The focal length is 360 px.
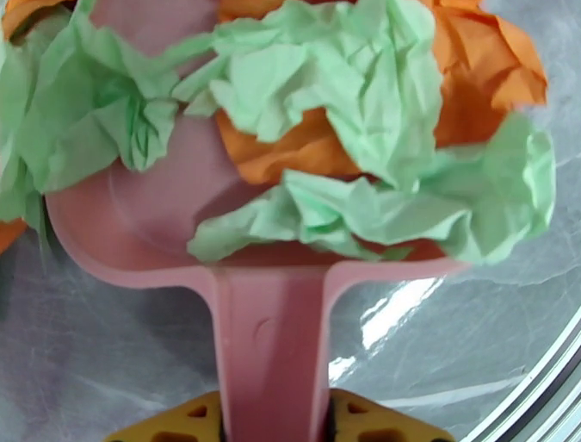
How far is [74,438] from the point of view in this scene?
0.135 m

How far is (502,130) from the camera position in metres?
0.072

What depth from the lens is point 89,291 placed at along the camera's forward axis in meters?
0.127

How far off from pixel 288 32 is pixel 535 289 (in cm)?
13.7

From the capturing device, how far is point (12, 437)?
0.138 m

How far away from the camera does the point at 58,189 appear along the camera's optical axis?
0.084m

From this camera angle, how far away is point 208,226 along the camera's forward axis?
10.0 centimetres

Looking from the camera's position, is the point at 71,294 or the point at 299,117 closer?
the point at 299,117

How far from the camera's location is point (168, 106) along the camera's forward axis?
0.102 m

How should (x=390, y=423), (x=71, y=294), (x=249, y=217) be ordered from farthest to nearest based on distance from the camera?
(x=71, y=294) → (x=249, y=217) → (x=390, y=423)

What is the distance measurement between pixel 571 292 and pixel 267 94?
0.157 meters

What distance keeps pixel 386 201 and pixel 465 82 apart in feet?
0.128

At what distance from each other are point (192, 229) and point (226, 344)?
51 millimetres

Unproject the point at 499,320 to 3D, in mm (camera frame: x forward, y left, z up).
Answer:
(127, -87, -41)

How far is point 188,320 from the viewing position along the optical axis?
0.417ft

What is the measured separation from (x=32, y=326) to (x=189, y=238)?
9.9 cm

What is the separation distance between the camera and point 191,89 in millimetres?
94

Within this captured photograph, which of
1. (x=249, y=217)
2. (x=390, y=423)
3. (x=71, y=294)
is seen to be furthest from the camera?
(x=71, y=294)

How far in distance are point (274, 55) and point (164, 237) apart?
65 millimetres

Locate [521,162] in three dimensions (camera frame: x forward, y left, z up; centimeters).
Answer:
(6.3, -4.8, 1.2)

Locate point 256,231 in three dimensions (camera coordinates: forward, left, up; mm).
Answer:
(91, 8, -3)

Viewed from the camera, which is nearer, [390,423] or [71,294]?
[390,423]

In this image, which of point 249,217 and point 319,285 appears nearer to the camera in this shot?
point 319,285
